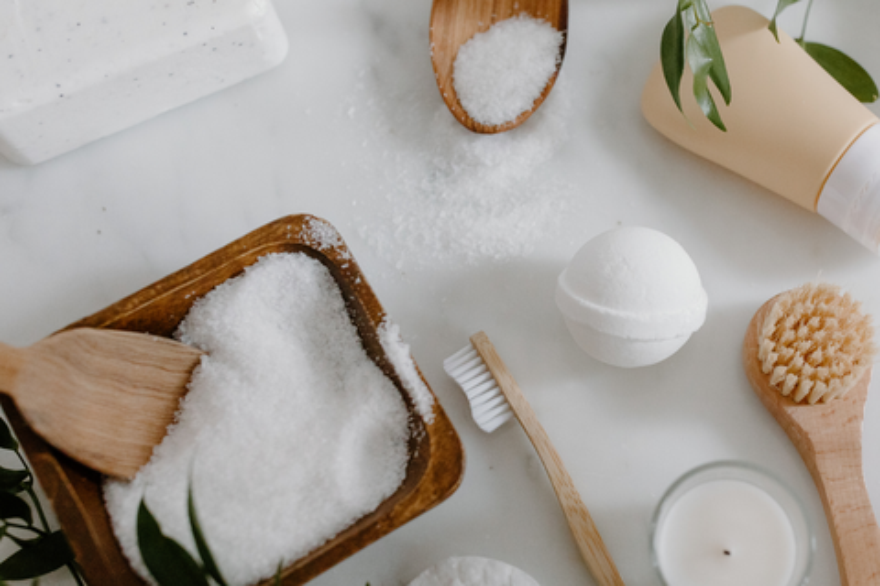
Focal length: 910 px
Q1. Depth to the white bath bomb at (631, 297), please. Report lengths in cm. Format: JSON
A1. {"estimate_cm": 34.5}

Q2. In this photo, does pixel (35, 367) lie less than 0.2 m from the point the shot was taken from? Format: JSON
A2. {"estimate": false}

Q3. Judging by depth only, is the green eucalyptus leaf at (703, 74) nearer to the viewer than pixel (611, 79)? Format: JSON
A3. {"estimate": true}

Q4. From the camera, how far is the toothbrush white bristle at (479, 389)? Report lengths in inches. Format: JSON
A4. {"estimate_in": 14.8}

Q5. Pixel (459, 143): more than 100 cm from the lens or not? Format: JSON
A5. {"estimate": false}

